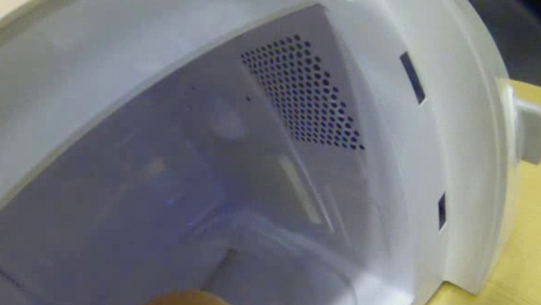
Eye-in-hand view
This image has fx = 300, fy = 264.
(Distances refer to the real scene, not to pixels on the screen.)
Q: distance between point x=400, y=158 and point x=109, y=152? Somewhere around 247 mm.
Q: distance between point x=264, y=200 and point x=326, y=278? Somewhere around 96 mm.
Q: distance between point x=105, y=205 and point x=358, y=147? Somewhere around 242 mm.
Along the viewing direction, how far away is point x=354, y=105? Approximately 107 mm.
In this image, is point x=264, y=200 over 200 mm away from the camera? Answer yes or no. Yes.
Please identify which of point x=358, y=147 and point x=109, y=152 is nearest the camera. Point x=358, y=147 is closest.
